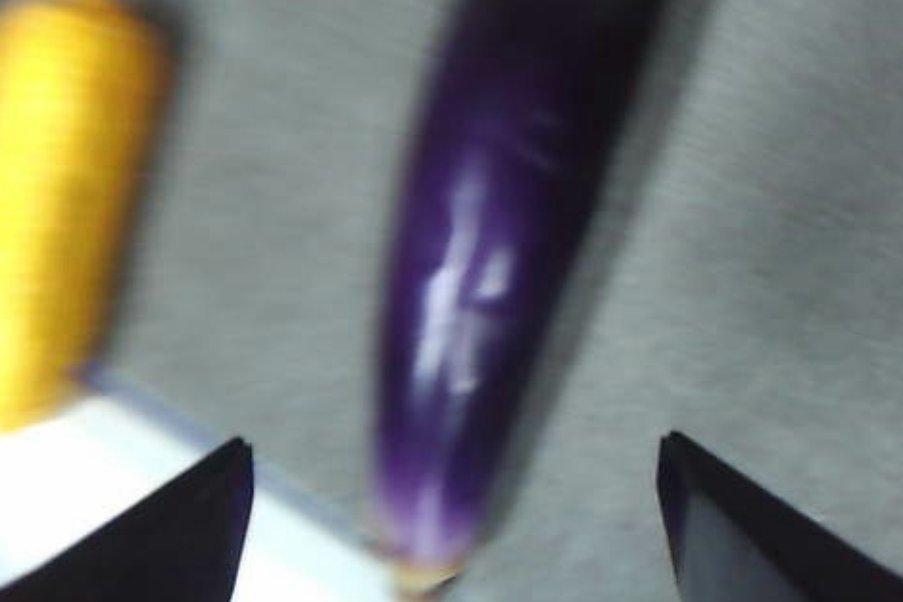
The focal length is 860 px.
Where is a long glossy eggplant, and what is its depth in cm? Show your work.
Position in the image: (508, 210)
Endpoints: (404, 175), (584, 237)
Span in pixels = √((584 − 404)² + (237 − 175)²) = 190 px
Real span ≈ 4.6 cm
Distance = focal length × real span / span in pixels = 860 × 4.6 / 190 = 20.8 cm
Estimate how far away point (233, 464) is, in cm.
11.3
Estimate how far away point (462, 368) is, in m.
0.205
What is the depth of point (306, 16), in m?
0.257
